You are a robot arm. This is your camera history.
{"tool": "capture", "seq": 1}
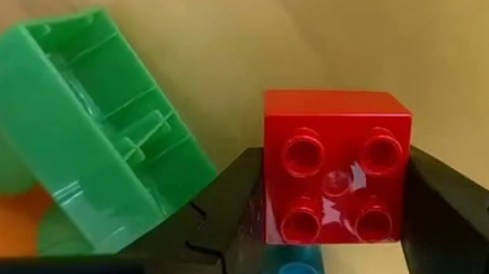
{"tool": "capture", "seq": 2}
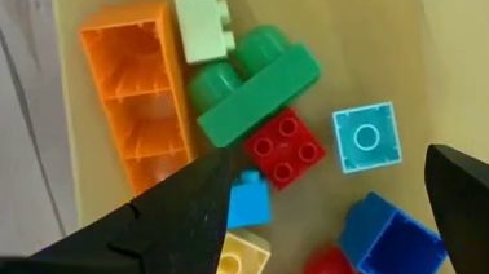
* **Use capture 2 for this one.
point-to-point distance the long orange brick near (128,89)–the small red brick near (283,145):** 7.8 centimeters
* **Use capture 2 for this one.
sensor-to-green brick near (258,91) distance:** 20.2 centimeters
